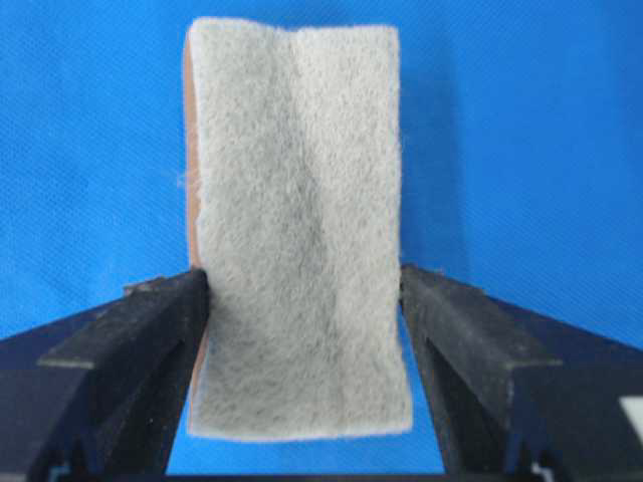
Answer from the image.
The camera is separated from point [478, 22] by 20 cm.
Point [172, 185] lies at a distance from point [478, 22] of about 11 cm.
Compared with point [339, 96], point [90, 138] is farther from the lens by 3 cm.
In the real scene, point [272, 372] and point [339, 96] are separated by 7 cm, point to point.
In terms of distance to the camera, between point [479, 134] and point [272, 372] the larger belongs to point [479, 134].
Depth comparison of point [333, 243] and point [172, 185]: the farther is point [172, 185].
